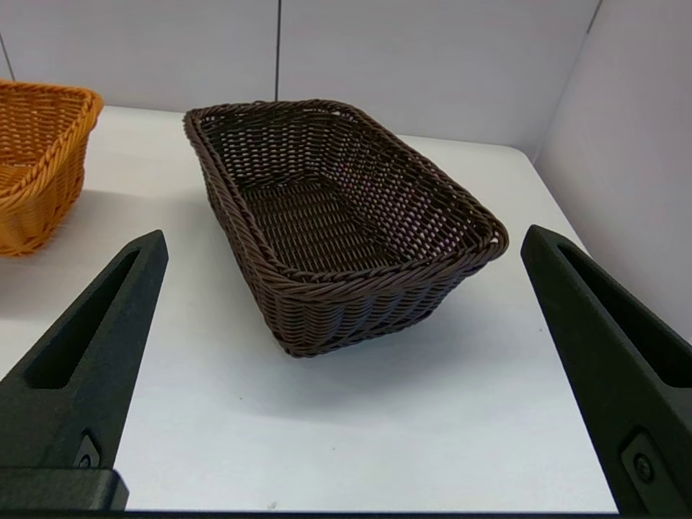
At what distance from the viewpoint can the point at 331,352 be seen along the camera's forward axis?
1.141 ft

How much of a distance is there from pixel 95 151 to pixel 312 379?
0.420m

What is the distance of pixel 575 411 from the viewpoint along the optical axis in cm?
33.6

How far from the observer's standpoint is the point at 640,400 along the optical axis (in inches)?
3.30

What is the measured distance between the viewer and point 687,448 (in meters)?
0.074

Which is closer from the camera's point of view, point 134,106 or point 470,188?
point 470,188

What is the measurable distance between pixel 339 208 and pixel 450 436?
25.4cm

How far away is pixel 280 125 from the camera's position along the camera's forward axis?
488 millimetres

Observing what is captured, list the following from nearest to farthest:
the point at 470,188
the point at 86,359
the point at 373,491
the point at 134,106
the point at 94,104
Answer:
1. the point at 86,359
2. the point at 373,491
3. the point at 94,104
4. the point at 470,188
5. the point at 134,106

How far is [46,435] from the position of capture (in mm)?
62

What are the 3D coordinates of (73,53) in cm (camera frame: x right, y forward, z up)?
(-37.1, 59.7, 28.0)

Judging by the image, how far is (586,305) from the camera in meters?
0.099

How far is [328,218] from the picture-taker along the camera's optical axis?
0.468m

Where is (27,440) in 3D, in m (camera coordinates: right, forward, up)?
(-0.045, 0.061, -0.026)

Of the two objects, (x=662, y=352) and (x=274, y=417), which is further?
(x=274, y=417)

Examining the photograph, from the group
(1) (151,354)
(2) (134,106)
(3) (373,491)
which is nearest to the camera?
(3) (373,491)

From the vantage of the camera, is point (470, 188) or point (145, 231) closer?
point (145, 231)

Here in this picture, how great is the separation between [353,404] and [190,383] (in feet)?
0.368

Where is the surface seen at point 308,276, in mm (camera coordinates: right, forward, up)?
(-23, 278, -10)

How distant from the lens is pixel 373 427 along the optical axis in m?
0.303

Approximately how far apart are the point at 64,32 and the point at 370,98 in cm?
41.7

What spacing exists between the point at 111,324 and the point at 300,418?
0.236 m

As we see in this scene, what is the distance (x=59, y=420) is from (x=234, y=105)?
1.447 feet
